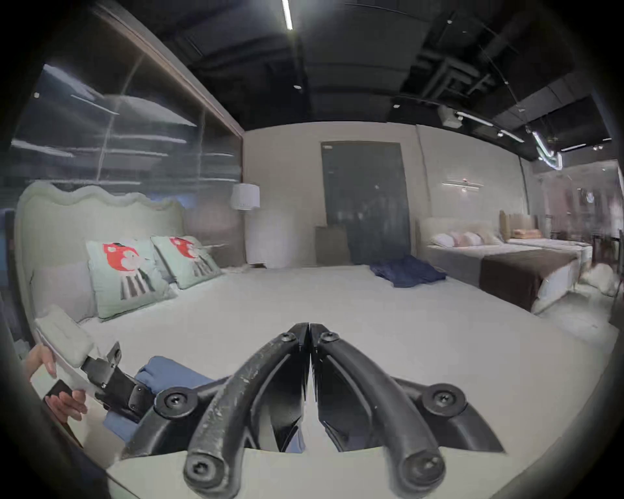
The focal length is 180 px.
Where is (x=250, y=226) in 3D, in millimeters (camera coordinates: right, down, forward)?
(-1035, -399, 2994)

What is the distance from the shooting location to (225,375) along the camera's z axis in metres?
0.28

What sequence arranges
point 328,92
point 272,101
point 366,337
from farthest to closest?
point 272,101 > point 328,92 > point 366,337

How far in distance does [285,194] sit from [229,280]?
2.17 metres

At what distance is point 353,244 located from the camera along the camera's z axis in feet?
9.71

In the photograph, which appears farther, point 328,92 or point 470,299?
point 328,92

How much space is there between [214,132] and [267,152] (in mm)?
1090

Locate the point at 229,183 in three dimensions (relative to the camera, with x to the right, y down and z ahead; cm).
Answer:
(-125.2, -102.3, 253.7)

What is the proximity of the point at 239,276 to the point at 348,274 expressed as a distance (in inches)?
27.73

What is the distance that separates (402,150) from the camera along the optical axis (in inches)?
107.31

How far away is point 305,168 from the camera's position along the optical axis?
9.482ft

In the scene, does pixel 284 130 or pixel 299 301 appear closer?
pixel 299 301

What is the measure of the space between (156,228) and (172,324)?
105.8 cm

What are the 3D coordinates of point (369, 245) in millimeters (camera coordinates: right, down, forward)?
(940, -79, 2945)

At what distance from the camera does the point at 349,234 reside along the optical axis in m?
2.95

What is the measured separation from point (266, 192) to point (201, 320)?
2.74 meters

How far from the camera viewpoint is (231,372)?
0.964ft

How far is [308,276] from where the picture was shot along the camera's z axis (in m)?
1.11

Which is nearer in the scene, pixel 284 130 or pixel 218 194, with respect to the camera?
pixel 218 194

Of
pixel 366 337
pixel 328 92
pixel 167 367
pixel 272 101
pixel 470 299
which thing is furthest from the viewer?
pixel 272 101

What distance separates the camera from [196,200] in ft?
5.73

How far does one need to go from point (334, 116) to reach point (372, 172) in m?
1.20

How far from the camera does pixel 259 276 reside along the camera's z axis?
3.748ft
